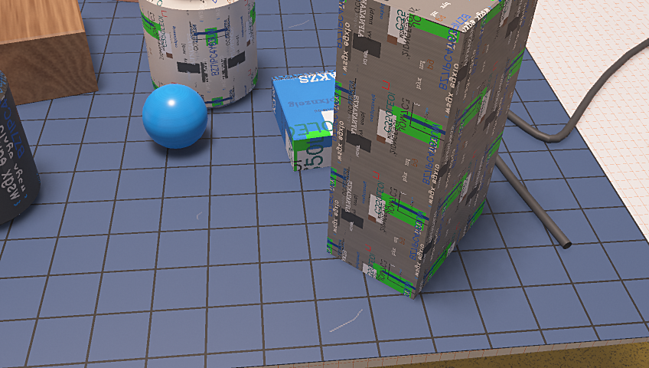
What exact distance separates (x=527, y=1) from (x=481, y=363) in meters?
0.957

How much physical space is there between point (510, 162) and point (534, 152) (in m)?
0.022

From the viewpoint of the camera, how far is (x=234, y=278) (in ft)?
1.234

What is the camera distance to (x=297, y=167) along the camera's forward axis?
0.442 meters

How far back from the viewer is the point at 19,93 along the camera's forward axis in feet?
1.583

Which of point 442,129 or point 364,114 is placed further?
point 364,114

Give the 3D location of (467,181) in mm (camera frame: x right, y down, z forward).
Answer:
(76, -1, 358)

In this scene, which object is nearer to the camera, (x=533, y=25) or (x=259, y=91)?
(x=259, y=91)

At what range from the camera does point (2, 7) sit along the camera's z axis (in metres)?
0.490

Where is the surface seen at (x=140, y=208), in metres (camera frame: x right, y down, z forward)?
(-0.113, 0.015, 0.415)

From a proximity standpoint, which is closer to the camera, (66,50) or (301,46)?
(66,50)

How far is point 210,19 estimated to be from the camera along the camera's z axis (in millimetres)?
440

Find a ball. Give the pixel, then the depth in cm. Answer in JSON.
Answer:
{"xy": [174, 116], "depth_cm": 42.9}

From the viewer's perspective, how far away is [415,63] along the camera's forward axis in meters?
0.281

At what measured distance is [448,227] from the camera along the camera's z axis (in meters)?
0.364

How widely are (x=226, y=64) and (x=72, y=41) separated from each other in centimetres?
11.0

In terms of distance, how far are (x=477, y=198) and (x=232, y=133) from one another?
0.586 feet

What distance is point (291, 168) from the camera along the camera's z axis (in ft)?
1.467
